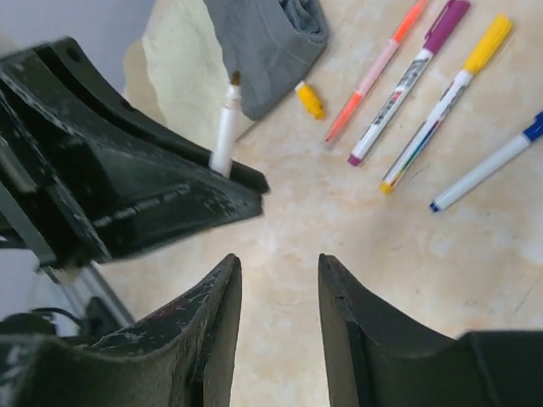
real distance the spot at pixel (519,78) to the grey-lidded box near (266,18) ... 21.8cm.
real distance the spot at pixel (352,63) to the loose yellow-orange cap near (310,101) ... 4.8cm.
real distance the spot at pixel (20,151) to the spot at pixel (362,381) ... 16.0cm.
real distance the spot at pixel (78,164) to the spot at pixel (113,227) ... 3.4cm.
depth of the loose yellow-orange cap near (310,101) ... 35.2cm.
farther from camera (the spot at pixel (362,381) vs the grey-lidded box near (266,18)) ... The grey-lidded box near (266,18).
